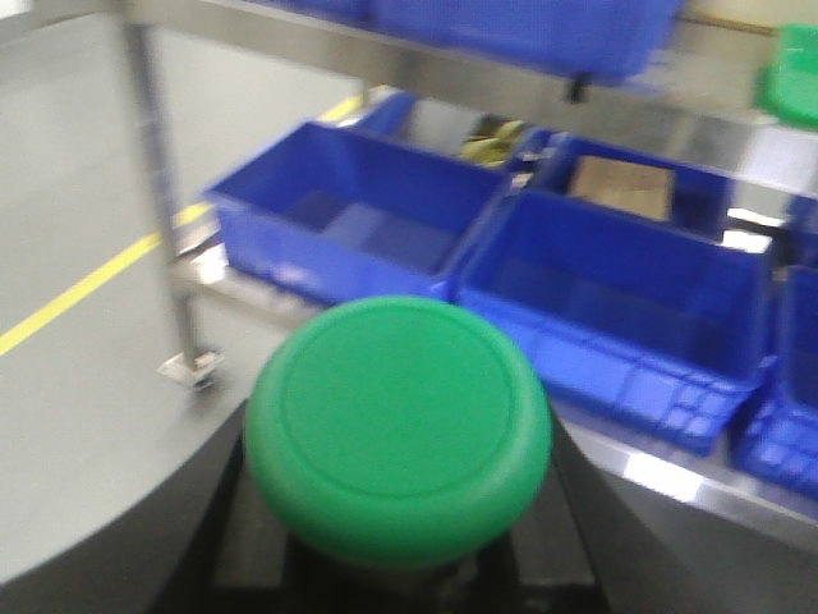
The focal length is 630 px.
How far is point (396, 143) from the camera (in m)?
1.22
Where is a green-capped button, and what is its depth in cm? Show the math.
Pixel: (399, 434)
Edges: (246, 432), (550, 432)
Apparent span = 550 - 246 = 304 px
Real span ≈ 4.0 cm
Depth = focal length * real span / apparent span = 630 * 4.0 / 304 = 8.3 cm
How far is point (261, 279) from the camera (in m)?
1.11
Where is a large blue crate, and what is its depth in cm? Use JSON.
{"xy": [637, 319], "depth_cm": 110.4}
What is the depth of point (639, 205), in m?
1.29
